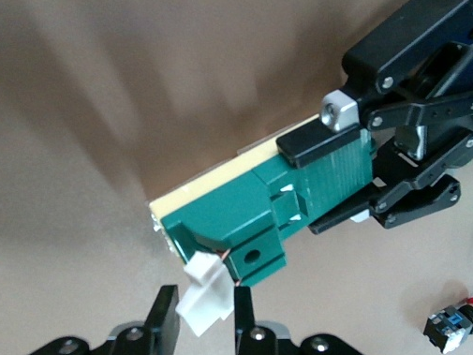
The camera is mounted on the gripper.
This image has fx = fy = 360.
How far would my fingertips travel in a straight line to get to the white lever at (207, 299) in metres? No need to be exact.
0.02 meters

